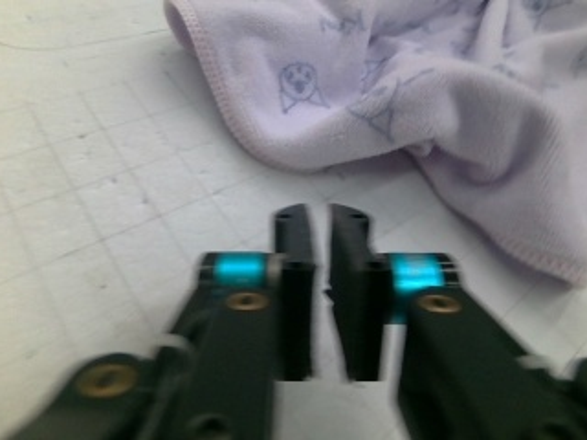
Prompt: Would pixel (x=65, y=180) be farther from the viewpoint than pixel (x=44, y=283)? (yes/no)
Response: yes

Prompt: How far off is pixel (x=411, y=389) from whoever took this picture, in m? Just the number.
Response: 0.072

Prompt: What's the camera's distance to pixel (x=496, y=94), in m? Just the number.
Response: 0.152

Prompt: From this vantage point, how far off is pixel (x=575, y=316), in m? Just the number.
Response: 0.154

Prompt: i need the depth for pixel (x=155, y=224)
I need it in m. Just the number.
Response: 0.134

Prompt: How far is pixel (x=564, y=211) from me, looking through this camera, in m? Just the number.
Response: 0.151

